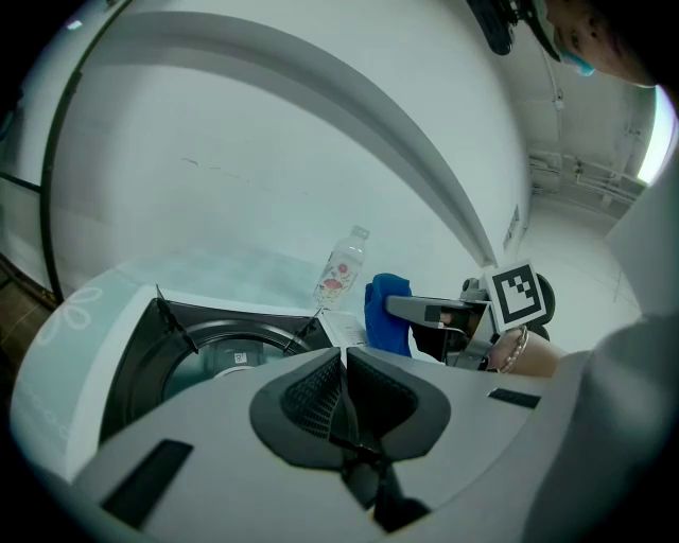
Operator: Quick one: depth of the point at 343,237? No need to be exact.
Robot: 0.73 m
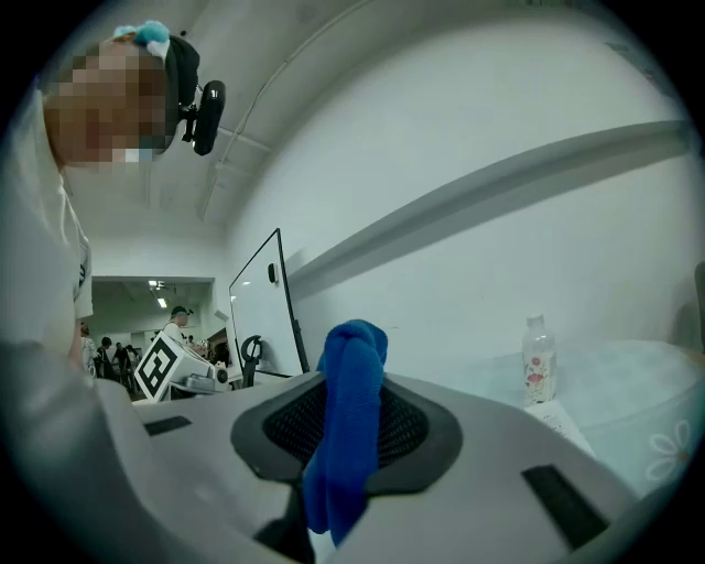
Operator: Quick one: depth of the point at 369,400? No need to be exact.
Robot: 0.07 m
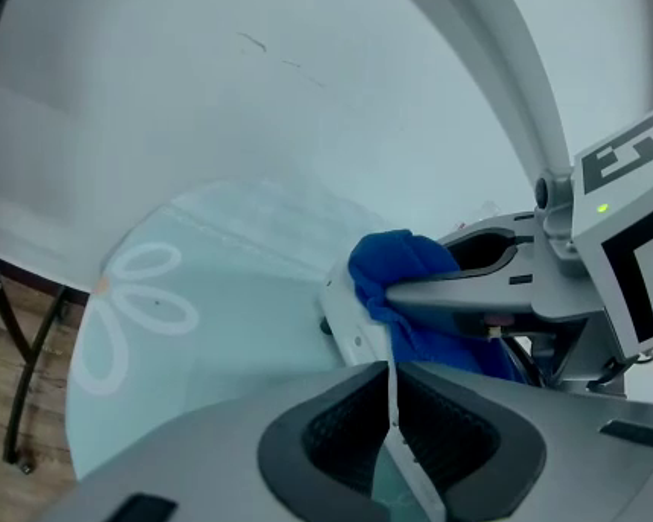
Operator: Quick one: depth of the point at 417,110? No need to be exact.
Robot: 0.56 m
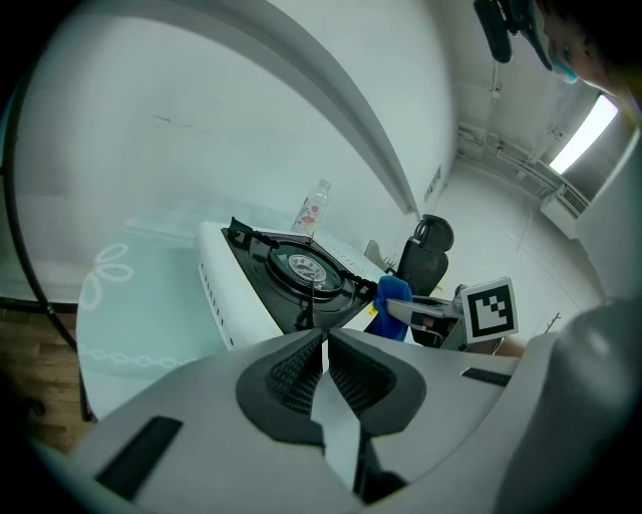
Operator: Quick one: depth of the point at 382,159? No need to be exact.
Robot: 1.08 m
